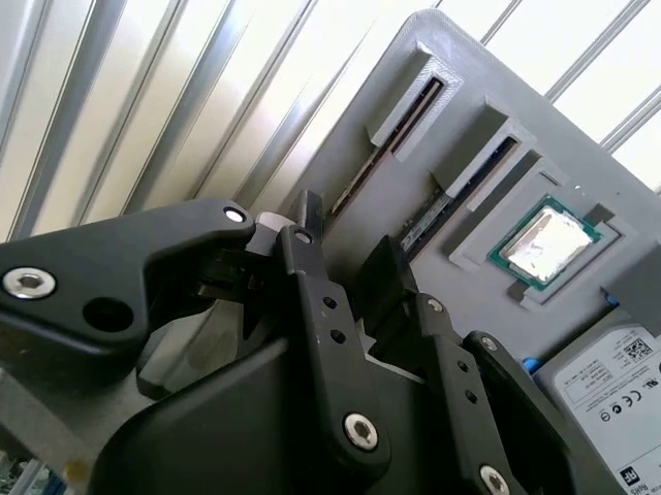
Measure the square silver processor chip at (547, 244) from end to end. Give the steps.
Physical span ≈ 3.2 cm
Endpoints: (519, 271), (574, 219)
Span in pixels = √((574 − 519)² + (271 − 219)²) = 76 px
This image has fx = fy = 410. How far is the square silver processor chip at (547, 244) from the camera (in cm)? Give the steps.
Depth = focal length × physical span / span in pixels = 410 × 3.2 / 76 = 17.3 cm
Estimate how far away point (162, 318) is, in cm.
9.2
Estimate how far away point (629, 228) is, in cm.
18.0
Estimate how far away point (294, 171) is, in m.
0.182
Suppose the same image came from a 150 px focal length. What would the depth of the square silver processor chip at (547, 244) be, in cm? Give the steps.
Depth = focal length × physical span / span in pixels = 150 × 3.2 / 76 = 6.3 cm
